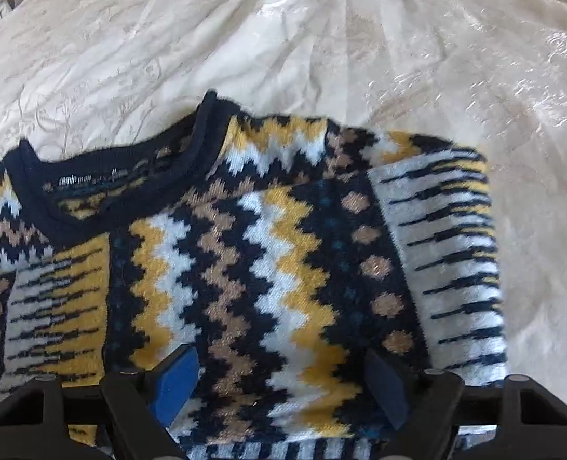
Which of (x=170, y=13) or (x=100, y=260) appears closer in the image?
(x=100, y=260)

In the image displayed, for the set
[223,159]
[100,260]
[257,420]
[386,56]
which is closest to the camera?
[257,420]

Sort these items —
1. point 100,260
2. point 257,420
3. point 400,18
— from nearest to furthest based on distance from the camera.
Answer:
point 257,420 → point 100,260 → point 400,18

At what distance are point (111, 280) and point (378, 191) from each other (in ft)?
0.47

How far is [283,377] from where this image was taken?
0.487ft

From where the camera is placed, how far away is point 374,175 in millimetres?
190

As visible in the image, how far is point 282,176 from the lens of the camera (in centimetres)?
21.3

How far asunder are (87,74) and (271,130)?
26.8cm

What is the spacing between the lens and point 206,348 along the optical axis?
0.528ft

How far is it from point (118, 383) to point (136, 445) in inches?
1.13

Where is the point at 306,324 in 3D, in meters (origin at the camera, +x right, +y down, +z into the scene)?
(0.010, 0.040, 0.159)

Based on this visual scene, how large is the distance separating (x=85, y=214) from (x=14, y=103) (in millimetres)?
274

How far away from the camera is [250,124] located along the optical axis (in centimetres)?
22.6

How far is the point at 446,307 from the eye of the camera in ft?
0.48

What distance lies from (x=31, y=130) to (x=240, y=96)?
0.730ft

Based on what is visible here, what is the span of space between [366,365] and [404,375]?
0.04 m

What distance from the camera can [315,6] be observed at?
13.15 inches

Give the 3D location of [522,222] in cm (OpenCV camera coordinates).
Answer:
(11.6, -0.6, 16.3)

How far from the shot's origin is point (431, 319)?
148 mm

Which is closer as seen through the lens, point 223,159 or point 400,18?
point 223,159

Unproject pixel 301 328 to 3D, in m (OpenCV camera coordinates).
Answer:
(0.008, 0.041, 0.159)

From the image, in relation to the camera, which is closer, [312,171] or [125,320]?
[125,320]

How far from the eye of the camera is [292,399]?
0.464ft
